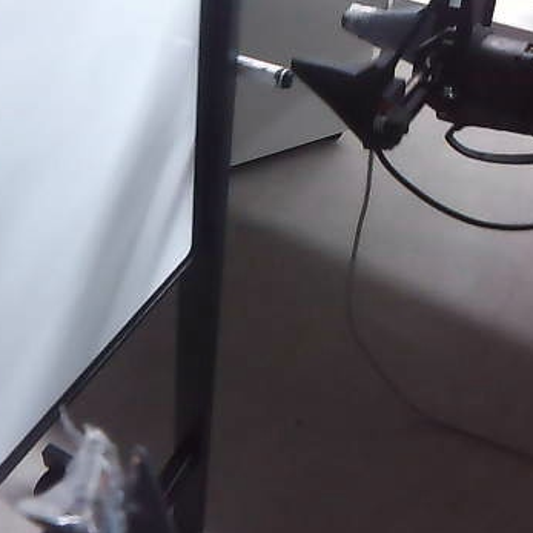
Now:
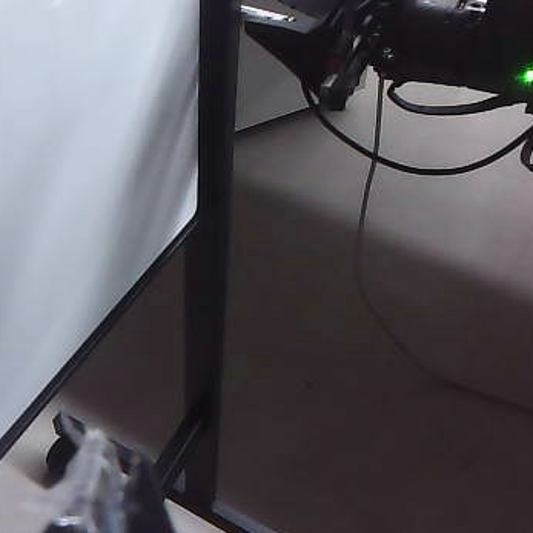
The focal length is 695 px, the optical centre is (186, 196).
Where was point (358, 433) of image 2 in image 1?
[347, 472]
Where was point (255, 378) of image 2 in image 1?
[245, 414]
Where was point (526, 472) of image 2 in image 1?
[513, 515]
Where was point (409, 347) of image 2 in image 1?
[398, 386]
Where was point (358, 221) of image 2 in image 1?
[350, 258]
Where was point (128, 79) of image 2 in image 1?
[127, 125]
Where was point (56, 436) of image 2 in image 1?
[44, 469]
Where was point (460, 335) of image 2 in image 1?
[449, 375]
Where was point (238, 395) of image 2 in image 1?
[228, 431]
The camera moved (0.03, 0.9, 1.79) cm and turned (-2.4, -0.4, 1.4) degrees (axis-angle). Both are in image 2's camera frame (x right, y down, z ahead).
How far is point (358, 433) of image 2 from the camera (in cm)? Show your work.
In image 1: (347, 472)
Lens distortion: small
With the camera's turn undone = (347, 472) rotated by (2.4, 0.4, -1.4) degrees = (356, 435)
Parallax in x = 356 - 358 = -2 px, too small to triangulate
Depth by eye ≈ 121.5 cm
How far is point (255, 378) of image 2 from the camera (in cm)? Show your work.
In image 1: (245, 414)
Lens distortion: small
With the camera's turn undone = (245, 414) rotated by (2.4, 0.4, -1.4) degrees = (254, 381)
Parallax in y = 381 - 378 = 3 px, too small to triangulate
Depth by eye ≈ 130.2 cm
